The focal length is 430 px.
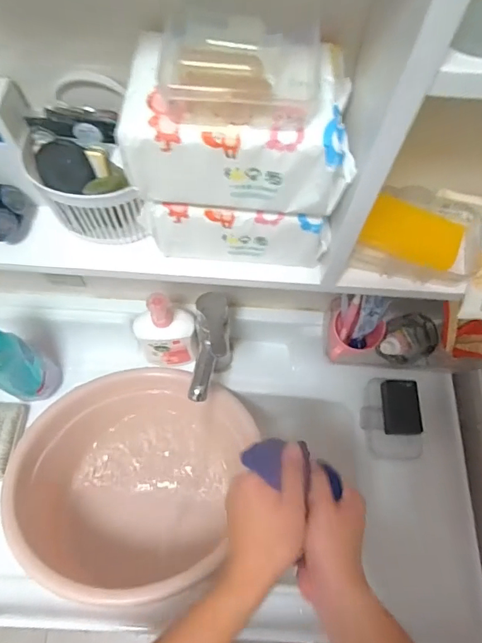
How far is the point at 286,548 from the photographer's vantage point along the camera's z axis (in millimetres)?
382

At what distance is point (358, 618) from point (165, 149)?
1.378ft

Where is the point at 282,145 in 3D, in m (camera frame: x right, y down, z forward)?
(0.027, -0.116, 0.287)

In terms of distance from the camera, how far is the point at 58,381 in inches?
29.88

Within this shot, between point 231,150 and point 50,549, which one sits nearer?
point 231,150

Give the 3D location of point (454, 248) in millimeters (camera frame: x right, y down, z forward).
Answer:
(203, -69, 413)

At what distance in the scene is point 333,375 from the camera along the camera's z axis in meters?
0.795

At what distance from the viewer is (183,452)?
77.7cm

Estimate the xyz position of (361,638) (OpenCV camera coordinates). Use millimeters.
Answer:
(105, 276, 379)

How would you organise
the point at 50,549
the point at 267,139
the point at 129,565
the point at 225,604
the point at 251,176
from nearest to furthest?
the point at 267,139 → the point at 251,176 → the point at 225,604 → the point at 50,549 → the point at 129,565

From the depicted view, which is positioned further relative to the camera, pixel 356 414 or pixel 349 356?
pixel 356 414

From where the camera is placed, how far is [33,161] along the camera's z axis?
0.391 metres

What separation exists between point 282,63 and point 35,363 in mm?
556

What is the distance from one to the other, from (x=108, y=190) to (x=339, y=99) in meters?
0.200

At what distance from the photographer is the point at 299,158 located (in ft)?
0.964

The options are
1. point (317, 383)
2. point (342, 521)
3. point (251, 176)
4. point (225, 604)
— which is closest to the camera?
point (251, 176)

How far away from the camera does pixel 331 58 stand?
1.001 feet

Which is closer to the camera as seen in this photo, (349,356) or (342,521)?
(342,521)

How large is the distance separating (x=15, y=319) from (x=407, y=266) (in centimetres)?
62.0

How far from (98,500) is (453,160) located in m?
0.711

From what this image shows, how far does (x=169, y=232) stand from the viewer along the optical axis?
1.279 feet

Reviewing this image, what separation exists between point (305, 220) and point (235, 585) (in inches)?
12.48

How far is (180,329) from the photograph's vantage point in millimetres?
664
